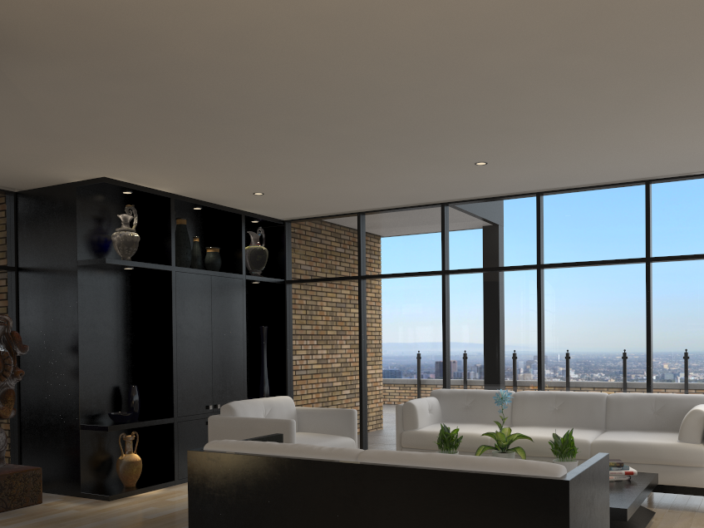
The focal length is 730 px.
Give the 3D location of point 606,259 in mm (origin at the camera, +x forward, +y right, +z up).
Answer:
(6753, 2342, 38)

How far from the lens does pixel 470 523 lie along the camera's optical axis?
303cm

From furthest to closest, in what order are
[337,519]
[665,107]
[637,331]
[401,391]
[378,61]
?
[401,391] > [637,331] > [665,107] > [378,61] > [337,519]

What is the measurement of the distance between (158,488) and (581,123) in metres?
4.70

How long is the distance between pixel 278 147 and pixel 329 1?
2313 millimetres

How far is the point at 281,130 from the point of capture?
507cm

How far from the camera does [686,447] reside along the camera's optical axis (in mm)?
5369

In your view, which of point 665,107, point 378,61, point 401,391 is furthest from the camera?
point 401,391

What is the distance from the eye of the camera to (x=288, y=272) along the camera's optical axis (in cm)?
854

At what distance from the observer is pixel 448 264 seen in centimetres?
754

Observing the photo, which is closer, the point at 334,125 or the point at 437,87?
the point at 437,87

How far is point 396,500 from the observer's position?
321cm

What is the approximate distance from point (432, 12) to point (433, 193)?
3.83m

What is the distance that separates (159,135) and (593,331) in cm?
416

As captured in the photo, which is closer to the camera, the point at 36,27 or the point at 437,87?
the point at 36,27

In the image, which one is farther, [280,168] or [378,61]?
[280,168]

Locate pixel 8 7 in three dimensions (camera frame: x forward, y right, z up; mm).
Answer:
(3281, -1443, 1066)

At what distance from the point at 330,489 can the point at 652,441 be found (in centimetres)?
328

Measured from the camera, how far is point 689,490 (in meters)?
5.34

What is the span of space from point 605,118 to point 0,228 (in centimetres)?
525

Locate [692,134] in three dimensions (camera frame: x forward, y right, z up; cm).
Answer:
(519, 237, 90)

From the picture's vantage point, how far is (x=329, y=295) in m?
8.24

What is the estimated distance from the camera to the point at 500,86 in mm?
4242
